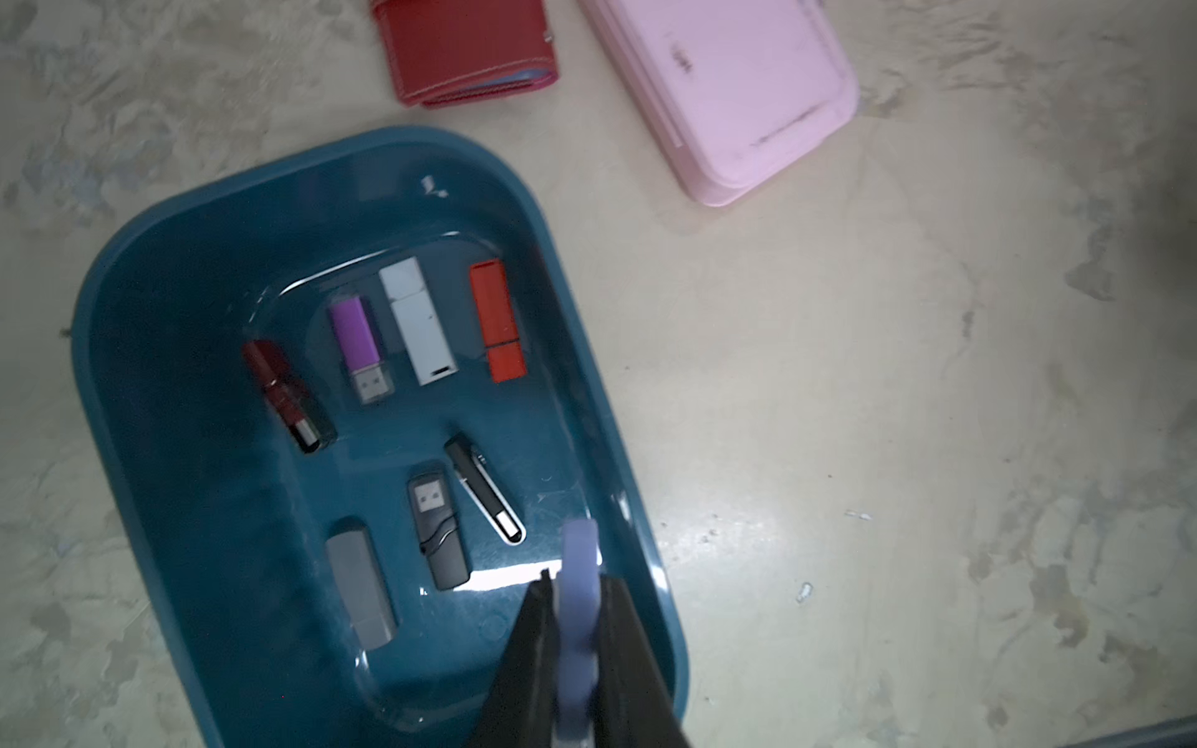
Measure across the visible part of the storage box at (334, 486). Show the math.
Real size ~ 16.7 cm
Edges: (134, 554), (606, 396)
Size in the image = sqrt((606 - 134)**2 + (554 - 396)**2) = 498 px
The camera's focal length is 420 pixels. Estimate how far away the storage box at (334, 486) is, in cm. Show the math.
Depth = focal length * real size / size in the image = 420 * 16.7 / 498 = 14.1 cm
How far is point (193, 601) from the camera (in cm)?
15.3
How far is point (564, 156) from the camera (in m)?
0.215
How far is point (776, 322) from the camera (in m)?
0.226
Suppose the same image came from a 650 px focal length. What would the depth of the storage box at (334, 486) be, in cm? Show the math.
Depth = focal length * real size / size in the image = 650 * 16.7 / 498 = 21.8 cm
